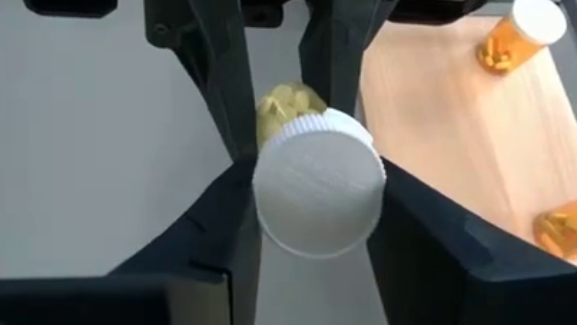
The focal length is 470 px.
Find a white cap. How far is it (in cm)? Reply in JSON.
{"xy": [319, 173], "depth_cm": 8.5}
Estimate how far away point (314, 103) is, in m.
0.142
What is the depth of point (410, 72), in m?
0.410
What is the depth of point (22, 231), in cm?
44.6
